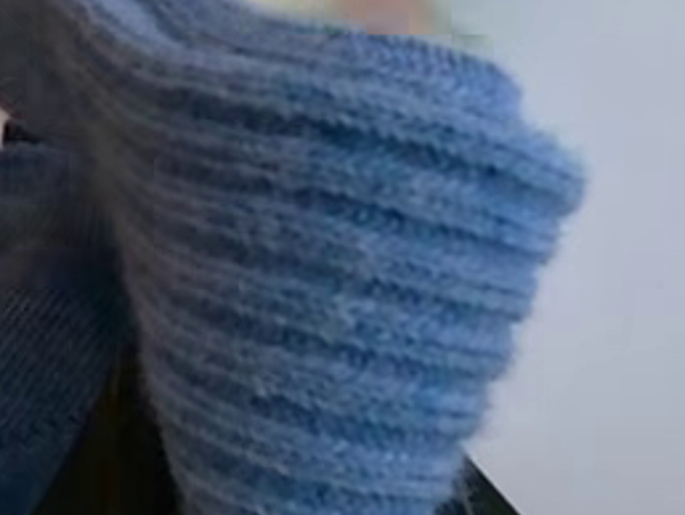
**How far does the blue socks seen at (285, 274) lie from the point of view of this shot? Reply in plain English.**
5.6 cm or so.

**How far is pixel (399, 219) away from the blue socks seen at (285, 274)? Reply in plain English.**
Approximately 0.7 cm.

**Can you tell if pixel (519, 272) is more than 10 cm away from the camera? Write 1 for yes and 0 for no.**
0

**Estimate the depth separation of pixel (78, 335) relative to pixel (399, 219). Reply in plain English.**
About 4.2 cm.

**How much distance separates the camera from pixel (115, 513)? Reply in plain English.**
Roughly 6.4 cm.

